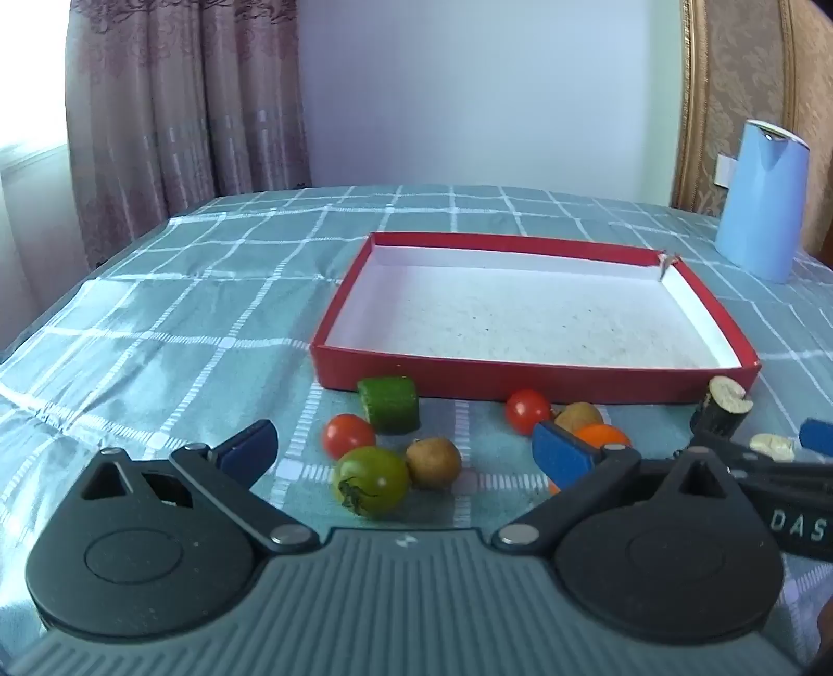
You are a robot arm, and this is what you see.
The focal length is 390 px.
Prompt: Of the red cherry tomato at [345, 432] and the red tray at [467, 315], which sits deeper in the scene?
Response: red tray

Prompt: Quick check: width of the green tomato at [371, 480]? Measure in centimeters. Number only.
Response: 3.3

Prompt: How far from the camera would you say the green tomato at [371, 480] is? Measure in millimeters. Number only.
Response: 155

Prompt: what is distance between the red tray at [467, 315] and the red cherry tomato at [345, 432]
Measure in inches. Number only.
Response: 6.0

